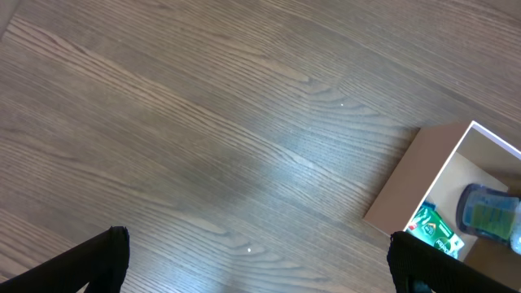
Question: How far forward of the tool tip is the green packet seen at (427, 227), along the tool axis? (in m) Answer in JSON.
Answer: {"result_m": 0.243}

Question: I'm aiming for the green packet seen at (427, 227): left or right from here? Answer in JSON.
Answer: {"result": "right"}

